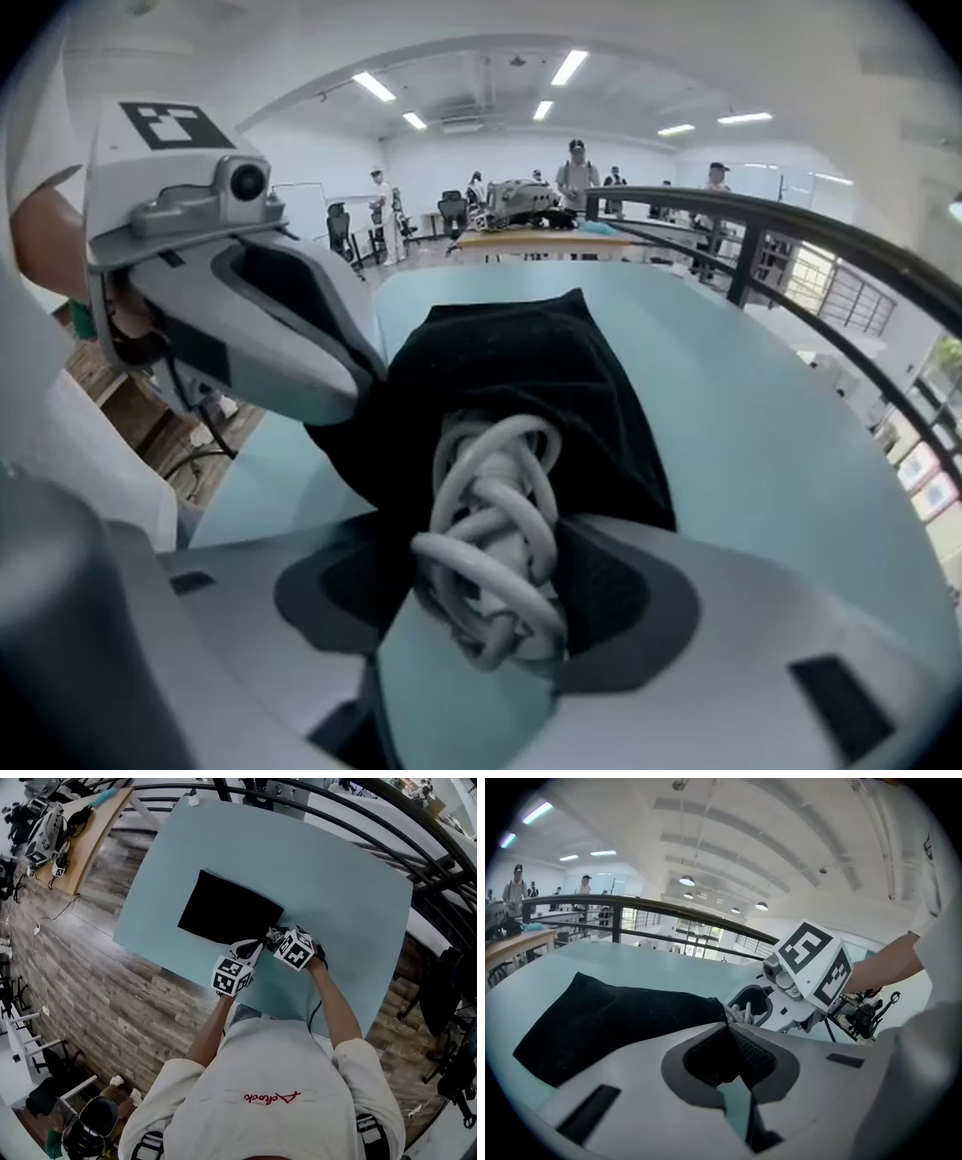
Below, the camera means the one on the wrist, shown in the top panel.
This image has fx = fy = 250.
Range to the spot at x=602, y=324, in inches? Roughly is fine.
About 14in.
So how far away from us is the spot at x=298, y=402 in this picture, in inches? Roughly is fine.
It's 3in away.
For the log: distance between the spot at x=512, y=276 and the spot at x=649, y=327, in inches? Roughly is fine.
The distance is about 13in.
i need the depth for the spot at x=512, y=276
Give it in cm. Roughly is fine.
54cm from the camera.
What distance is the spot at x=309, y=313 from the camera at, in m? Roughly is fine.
Depth: 0.09m.
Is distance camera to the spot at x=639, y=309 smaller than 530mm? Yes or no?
yes
